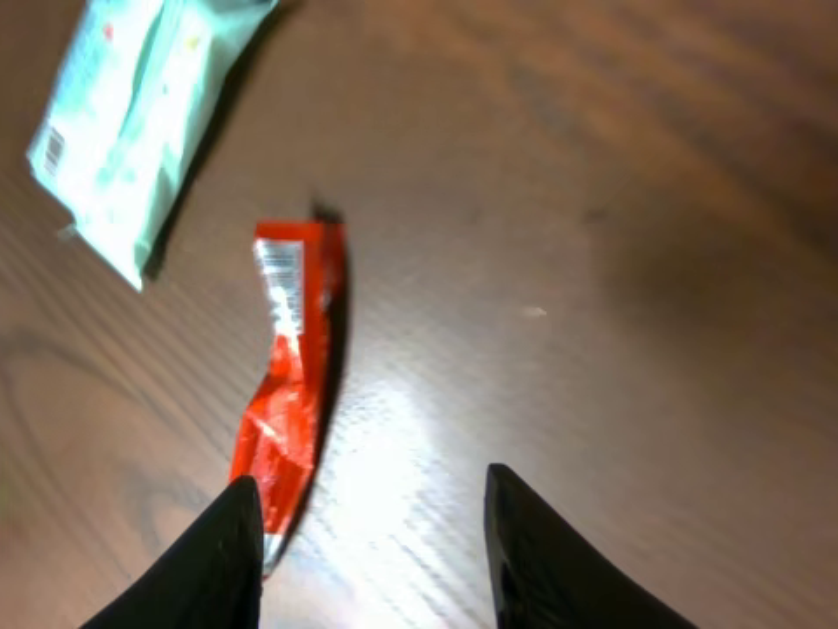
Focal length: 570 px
the red pack at (301, 247) along-axis distance ahead of gripper ... 11.9 centimetres
the red pack at (301, 247) left or right of hand ... left
claw alignment to the pale green wipes pack at (157, 49) ... left: 7.6 centimetres; up: 7.3 centimetres
the pale green wipes pack at (157, 49) along-axis offset from the jaw tips ... 15.8 centimetres
